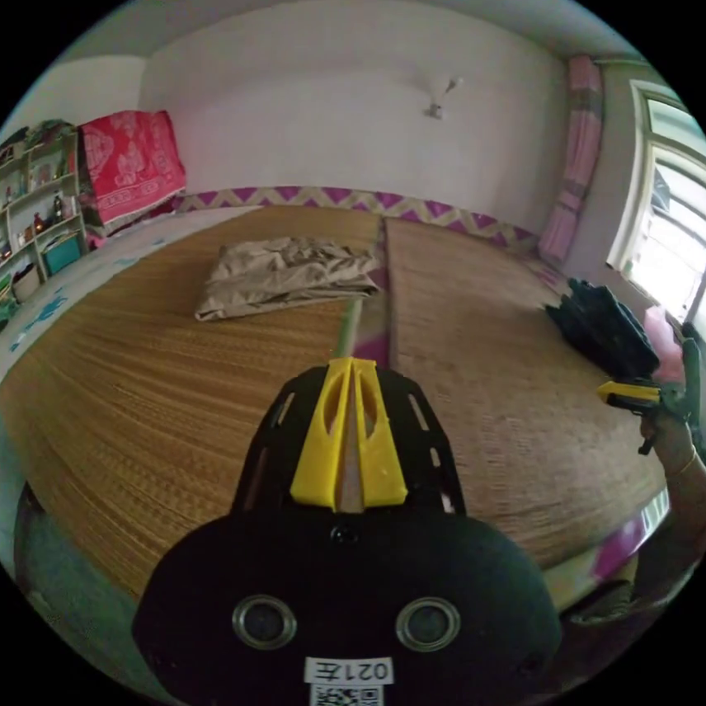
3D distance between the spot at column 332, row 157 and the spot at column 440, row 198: 0.97 m
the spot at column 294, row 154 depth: 1.47 m
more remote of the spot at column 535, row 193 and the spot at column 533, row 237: the spot at column 533, row 237
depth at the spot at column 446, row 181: 1.56 m
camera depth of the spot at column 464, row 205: 1.67 m
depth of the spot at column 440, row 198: 1.66 m
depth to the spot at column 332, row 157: 1.49 m
